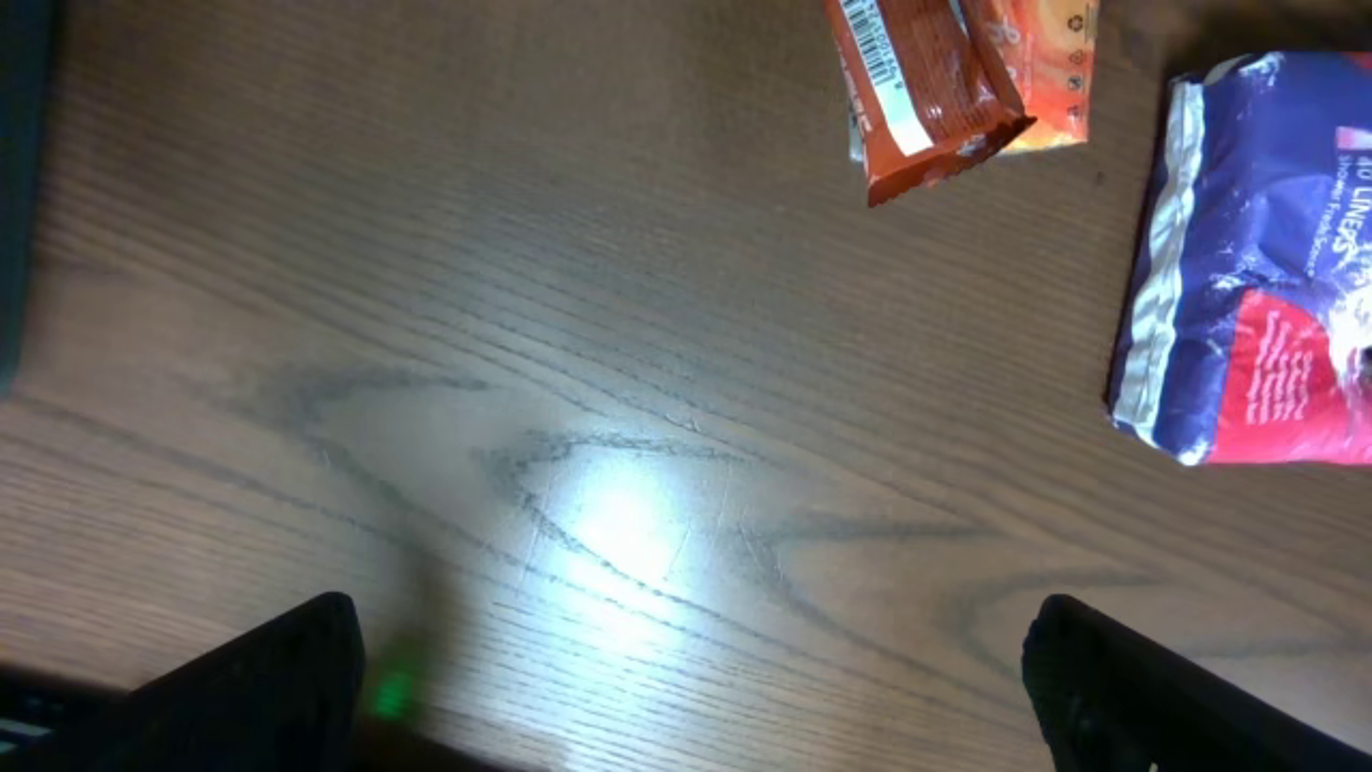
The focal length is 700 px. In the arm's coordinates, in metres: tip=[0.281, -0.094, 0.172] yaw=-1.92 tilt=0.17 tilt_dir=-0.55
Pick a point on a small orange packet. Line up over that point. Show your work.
Small orange packet: pixel (940, 116)
Spot straight below the gripper: (672, 338)
Offset right in the picture ≈ 0.077 m
Offset up in the picture ≈ 0.079 m
Picture right, in the arm's axes = (cos(yaw), sin(yaw)) = (cos(-1.92), sin(-1.92)) = (-0.342, -0.940)
Picture up, in the arm's axes = (-sin(yaw), cos(yaw)) = (0.940, -0.342)
Move = offset right · picture right + offset up · picture up = 0.077 · (-0.342, -0.940) + 0.079 · (0.940, -0.342) = (0.048, -0.099) m
Target = tip + move = (0.281, -0.094) + (0.048, -0.099) = (0.329, -0.193) m
Length of the move = √(0.048² + (-0.099)²) = 0.110 m
Lined up before the move (within 0.02 m)? 0.110 ≥ 0.02, so no
